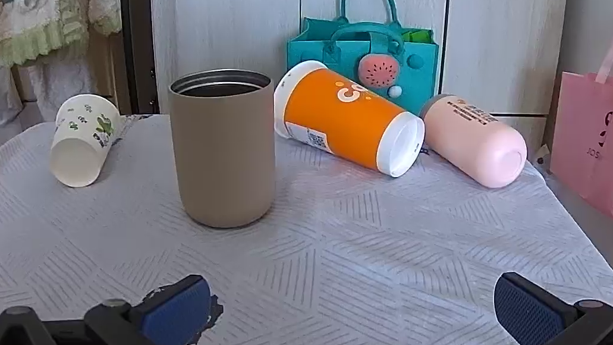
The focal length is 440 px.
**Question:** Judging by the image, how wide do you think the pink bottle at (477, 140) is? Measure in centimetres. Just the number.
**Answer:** 6

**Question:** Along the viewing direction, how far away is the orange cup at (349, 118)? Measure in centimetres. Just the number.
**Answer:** 39

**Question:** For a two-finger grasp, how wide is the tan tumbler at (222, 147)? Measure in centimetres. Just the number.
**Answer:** 7

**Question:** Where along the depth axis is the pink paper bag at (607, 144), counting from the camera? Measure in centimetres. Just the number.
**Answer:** 78

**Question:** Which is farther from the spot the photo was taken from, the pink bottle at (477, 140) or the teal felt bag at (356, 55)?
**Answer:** teal felt bag

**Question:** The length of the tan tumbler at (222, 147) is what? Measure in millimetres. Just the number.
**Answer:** 116

